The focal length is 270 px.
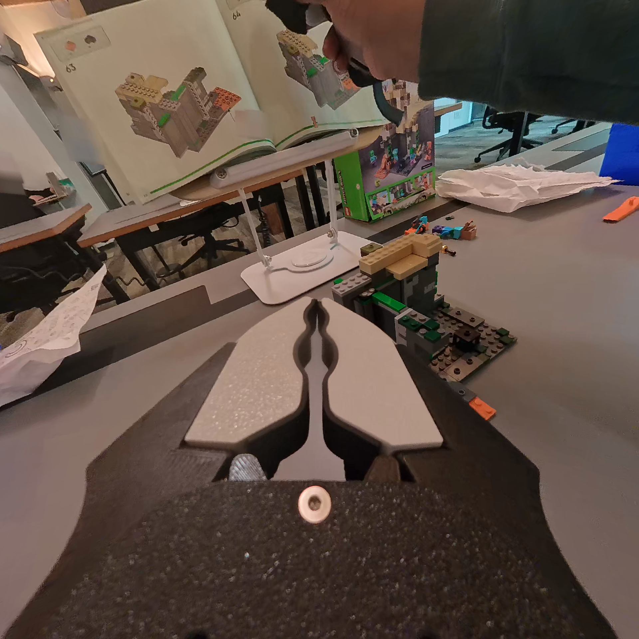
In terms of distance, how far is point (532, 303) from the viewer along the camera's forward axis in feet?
0.94

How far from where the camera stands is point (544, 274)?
317 millimetres

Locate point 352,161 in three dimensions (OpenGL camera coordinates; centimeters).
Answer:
(6.3, 30.1, -51.1)

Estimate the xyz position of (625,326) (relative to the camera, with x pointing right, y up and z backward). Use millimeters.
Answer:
(272, -7, -238)

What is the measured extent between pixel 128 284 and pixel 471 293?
299.6 cm

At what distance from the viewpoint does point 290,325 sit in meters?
0.10

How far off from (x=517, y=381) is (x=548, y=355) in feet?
0.14

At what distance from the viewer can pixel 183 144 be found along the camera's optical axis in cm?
30.4

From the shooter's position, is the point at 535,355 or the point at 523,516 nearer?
the point at 523,516

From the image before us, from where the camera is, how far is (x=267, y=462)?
7.0cm

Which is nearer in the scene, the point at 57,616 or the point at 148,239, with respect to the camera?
the point at 57,616

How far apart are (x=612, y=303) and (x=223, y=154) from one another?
0.44 metres

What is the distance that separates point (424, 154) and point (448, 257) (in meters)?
0.30

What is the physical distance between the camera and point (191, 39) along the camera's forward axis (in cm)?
29.5

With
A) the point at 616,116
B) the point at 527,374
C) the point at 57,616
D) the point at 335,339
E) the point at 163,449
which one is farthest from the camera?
the point at 527,374

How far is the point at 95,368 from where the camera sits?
0.36 m

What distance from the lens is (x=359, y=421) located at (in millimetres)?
68
